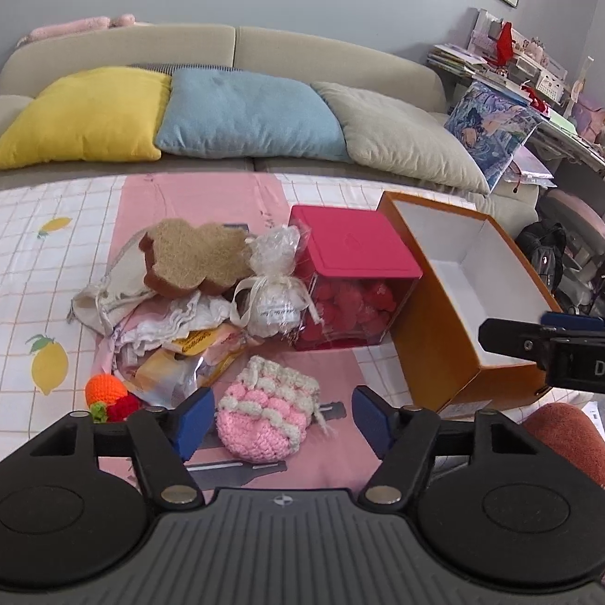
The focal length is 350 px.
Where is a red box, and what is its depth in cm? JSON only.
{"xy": [359, 274], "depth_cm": 32.0}
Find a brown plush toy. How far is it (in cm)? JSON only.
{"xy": [184, 257], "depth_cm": 32.3}
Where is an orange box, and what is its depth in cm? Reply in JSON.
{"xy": [476, 278], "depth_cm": 53.8}
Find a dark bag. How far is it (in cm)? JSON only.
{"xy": [541, 240], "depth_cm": 93.1}
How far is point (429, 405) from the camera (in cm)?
34.1
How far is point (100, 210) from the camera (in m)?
0.509
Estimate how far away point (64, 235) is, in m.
0.458
